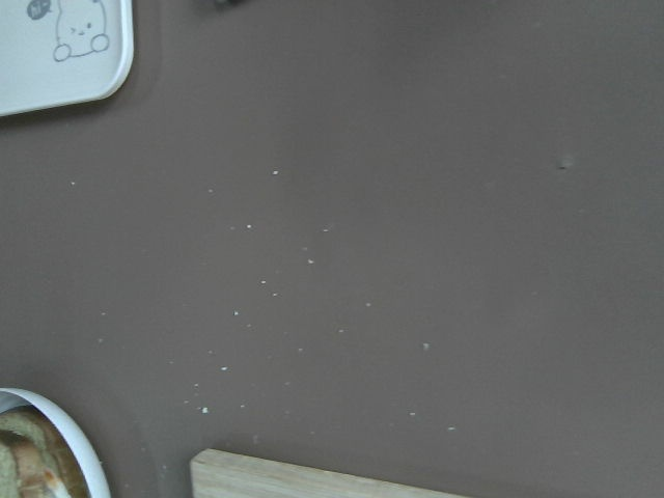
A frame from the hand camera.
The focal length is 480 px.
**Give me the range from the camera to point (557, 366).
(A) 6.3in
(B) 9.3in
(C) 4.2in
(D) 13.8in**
(B) 9.3in

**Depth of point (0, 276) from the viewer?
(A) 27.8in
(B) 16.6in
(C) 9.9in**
(B) 16.6in

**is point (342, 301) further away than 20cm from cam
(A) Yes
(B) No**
(A) Yes

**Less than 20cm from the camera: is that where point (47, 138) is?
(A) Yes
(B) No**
(B) No

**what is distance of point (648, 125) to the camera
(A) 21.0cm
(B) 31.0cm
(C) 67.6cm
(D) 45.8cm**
(A) 21.0cm

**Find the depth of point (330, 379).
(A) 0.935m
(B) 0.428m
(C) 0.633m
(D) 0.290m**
(D) 0.290m

